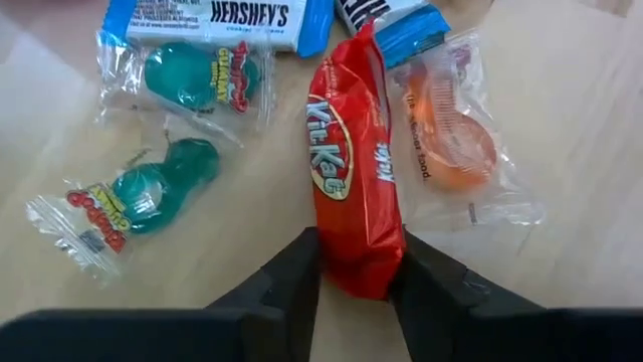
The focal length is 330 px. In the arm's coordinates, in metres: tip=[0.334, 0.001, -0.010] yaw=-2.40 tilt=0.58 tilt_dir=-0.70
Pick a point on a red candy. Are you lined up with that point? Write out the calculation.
Red candy: pixel (354, 175)
Going straight down, the gripper lands at: (354, 240)
Offset right in the image: about 0.000 m
Offset up in the image: about 0.016 m
Image right, in the arm's axes = (cos(yaw), sin(yaw)) = (cos(-2.40), sin(-2.40)) = (-0.737, -0.675)
Image up, in the arm's axes = (-sin(yaw), cos(yaw)) = (0.675, -0.737)
Move = offset right * image right + offset up * image up = 0.000 * (-0.737, -0.675) + 0.016 * (0.675, -0.737) = (0.011, -0.012) m
Target = tip + move = (0.334, 0.001) + (0.011, -0.012) = (0.345, -0.011) m
Length of the move = sqrt(0.011^2 + (-0.012)^2) = 0.016 m
Lined up (within 0.02 m)? 0.016 < 0.02, so yes
